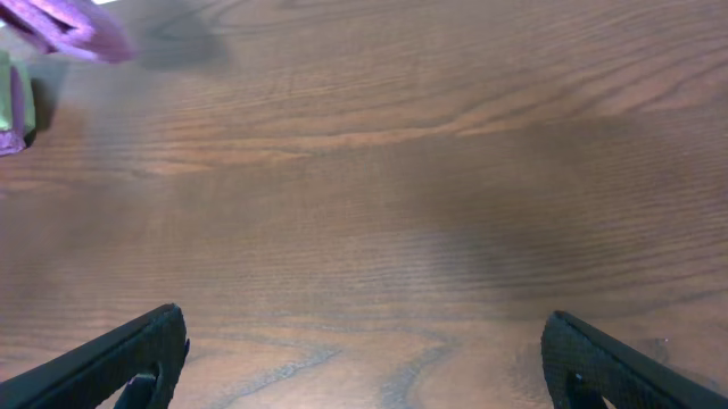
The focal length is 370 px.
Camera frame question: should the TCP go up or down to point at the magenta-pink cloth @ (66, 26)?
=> Up
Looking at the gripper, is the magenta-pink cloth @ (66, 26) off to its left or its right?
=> Left
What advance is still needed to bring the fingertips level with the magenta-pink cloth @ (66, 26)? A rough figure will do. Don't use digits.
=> Twenty-nine centimetres
